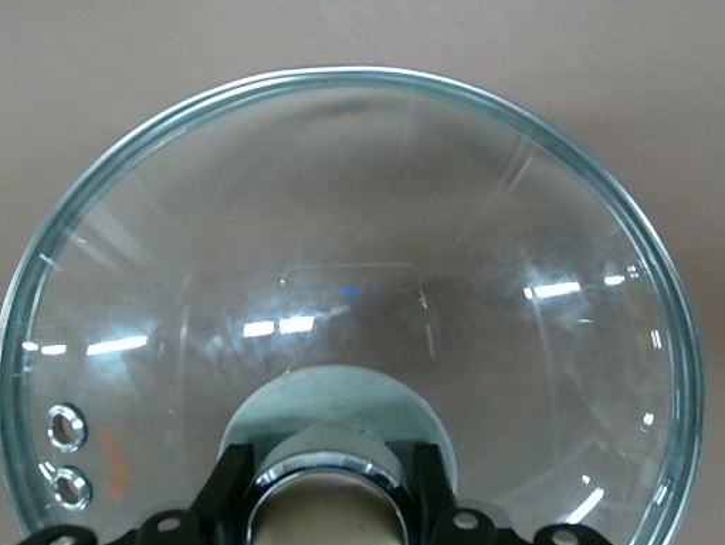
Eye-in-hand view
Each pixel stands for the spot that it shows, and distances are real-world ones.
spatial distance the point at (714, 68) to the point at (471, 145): 11 cm.
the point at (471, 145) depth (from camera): 23 cm.
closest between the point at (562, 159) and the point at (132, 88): The point at (562, 159).
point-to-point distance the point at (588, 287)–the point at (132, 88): 23 cm.
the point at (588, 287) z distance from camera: 25 cm.
